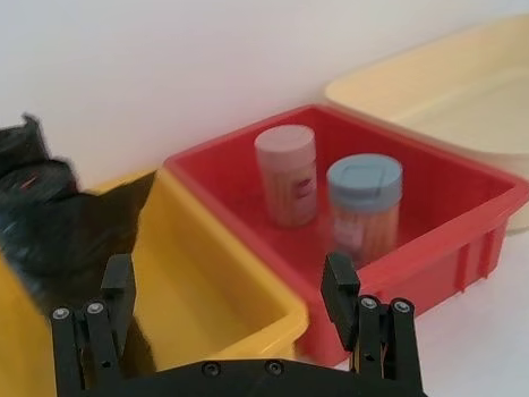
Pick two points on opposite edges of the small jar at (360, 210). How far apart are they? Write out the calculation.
True span ≈ 4.4 cm
Endpoints: (332, 210), (398, 210)
Apparent span = 398 - 332 = 66 px
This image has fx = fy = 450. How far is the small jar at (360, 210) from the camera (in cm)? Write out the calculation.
Depth = focal length * true span / apparent span = 450 * 4.4 / 66 = 30.0 cm
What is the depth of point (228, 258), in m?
0.296
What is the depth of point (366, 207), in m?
0.300
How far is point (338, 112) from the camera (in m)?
0.439
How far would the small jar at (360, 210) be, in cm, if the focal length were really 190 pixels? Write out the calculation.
Depth = focal length * true span / apparent span = 190 * 4.4 / 66 = 12.7 cm
